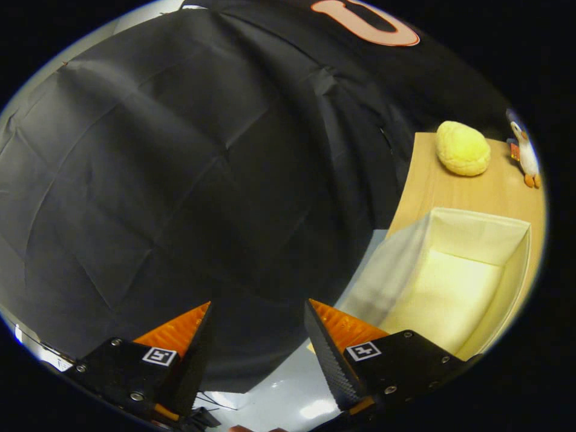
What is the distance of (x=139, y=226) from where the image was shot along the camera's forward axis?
16.07 inches

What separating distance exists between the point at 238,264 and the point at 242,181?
0.289m

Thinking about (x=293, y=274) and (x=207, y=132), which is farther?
(x=293, y=274)

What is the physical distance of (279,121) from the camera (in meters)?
0.568

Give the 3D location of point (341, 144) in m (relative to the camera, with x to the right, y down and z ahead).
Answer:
(0.227, -0.334, 0.747)

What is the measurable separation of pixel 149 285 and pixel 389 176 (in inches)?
43.52

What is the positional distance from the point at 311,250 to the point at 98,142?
32.64 inches

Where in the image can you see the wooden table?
[429,182]

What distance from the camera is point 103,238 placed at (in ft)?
1.159

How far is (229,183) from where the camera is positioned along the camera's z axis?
52.1 centimetres

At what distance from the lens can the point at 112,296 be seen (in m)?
0.371

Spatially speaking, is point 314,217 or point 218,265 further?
point 314,217

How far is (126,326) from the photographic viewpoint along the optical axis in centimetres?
38.2

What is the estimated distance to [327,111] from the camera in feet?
2.165

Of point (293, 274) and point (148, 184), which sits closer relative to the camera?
point (148, 184)

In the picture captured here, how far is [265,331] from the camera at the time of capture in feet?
2.293

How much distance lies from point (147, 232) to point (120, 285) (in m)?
0.220

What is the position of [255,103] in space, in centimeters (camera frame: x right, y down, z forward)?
(-8.2, -39.1, 50.6)
